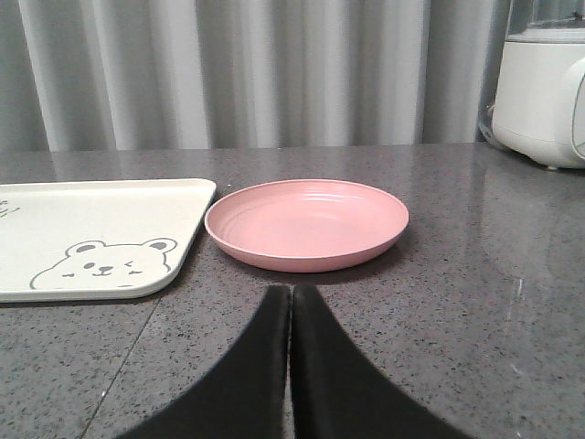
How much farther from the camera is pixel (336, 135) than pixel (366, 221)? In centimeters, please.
About 34.0 cm.
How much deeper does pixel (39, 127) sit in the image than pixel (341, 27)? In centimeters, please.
About 12.6 cm.
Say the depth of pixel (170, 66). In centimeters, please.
About 77.6 cm.
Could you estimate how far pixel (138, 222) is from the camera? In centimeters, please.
About 48.1 cm.
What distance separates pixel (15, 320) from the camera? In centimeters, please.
About 33.5 cm.
